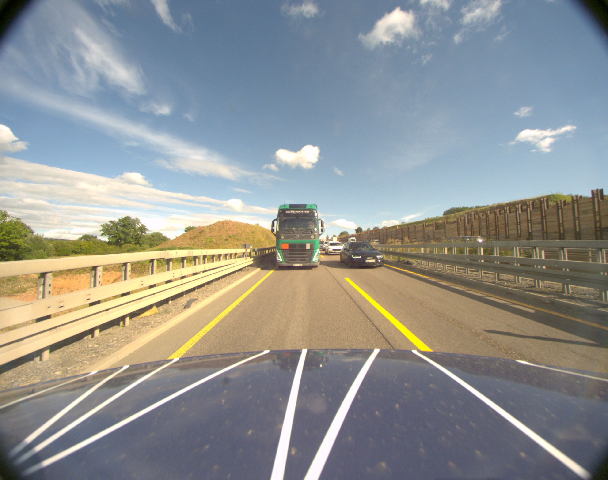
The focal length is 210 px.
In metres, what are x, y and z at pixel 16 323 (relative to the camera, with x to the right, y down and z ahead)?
(-3.05, 0.85, 2.25)

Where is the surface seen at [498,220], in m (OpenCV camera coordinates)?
(22.43, -2.57, 24.82)

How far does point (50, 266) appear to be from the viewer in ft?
117

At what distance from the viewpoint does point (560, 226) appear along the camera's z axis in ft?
61.4

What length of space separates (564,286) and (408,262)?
308 inches

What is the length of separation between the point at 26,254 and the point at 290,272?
318 ft

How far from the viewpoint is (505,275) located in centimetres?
646

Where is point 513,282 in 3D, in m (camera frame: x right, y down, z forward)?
(6.83, 1.33, 7.00)

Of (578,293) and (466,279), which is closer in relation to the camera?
(578,293)

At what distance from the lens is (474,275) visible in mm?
8763

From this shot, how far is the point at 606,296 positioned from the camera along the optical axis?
165 inches

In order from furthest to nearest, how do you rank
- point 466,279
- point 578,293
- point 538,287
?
point 466,279
point 538,287
point 578,293

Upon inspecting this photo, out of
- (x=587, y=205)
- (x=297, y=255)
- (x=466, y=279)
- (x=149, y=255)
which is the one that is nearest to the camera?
(x=466, y=279)

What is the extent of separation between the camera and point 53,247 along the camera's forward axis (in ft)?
223

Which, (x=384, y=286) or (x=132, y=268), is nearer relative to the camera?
(x=132, y=268)

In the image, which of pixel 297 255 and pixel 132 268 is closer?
pixel 132 268

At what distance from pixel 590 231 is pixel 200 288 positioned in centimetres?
2758

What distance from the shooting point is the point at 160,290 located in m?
4.59

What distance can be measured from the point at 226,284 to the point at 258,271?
3460 millimetres

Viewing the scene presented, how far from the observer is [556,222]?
18.9 metres

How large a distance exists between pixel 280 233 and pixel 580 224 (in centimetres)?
2437

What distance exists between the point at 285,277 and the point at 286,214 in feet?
11.4

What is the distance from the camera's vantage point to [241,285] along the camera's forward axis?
8.43 metres
